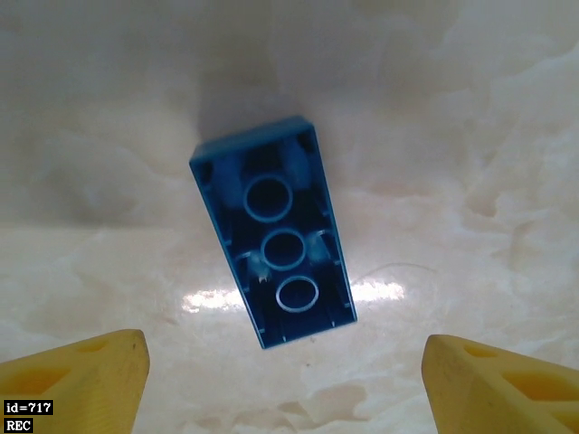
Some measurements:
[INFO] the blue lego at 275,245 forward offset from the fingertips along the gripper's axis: 0.02 meters.
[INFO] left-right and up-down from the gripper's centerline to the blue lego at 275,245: Left: 0.00 meters and up: 0.02 meters.
